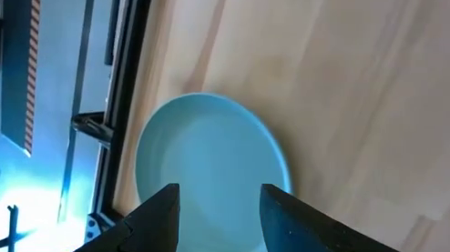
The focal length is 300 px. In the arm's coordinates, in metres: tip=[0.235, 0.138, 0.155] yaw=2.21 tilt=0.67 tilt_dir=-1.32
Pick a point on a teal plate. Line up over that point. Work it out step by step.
Teal plate: at (209, 180)
Spot straight below the gripper: (330, 151)
Error right in the image ≈ -0.119 m
Error up in the image ≈ -0.040 m
Image right, in the arm's axes = (cos(yaw), sin(yaw)) = (cos(2.21), sin(2.21)) = (-0.597, 0.803)
Image up, in the arm's axes = (-sin(yaw), cos(yaw)) = (-0.803, -0.597)
Move = error right × image right + error up × image up = -0.119 × (-0.597, 0.803) + (-0.040) × (-0.803, -0.597) = (0.103, -0.072) m
Goal = tip + move = (0.235, 0.138) + (0.103, -0.072) = (0.338, 0.066) m
Length of the move = √(0.103² + (-0.072)²) = 0.126 m
Lined up before the move (within 0.02 m)? 0.126 ≥ 0.02, so no
